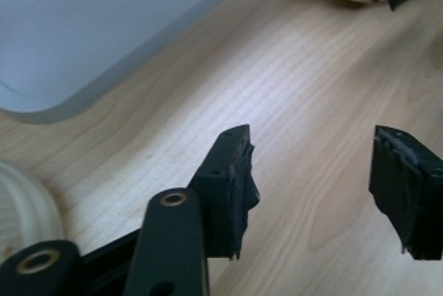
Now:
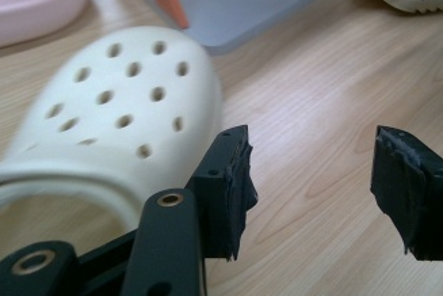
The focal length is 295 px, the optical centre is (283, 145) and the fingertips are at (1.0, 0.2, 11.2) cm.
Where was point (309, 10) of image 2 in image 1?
[217, 17]
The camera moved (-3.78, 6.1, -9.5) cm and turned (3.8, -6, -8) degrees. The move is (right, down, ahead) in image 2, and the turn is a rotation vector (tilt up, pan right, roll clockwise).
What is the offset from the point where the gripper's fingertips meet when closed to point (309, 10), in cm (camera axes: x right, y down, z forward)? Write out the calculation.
Match in image 1: (217, 17)
Lens distortion: small
With the camera's turn undone = (217, 17) rotated by (-3.8, 6, 8) degrees = (266, 36)
Disparity in x = 266 − 309 = -43 px
Pixels from centre = 266 − 283 = -17 px
Depth = (focal length × move right − pixels from centre × move ahead) ÷ disparity = (295 × (-3.78) − (-17) × (-9.5)) ÷ (-43) = (-1115.1 − 161.5) ÷ (-43) = -1276.6 ÷ (-43) = 29.7 cm
Right of the camera = (x − centre x) × depth ÷ focal length = (309 − 283) × 29.7 ÷ 295 = 2.6 cm
Down from the camera = (y − centre y) × depth ÷ focal length = (10 − 145) × 29.7 ÷ 295 = -13.6 cm
Offset = (right, down, depth) − fingertips = (2.6, -13.6, 29.7) − (1.0, 0.2, 11.2) = (1.6, -13.8, 18.5) cm
Would closing now pinch that exact spot? no
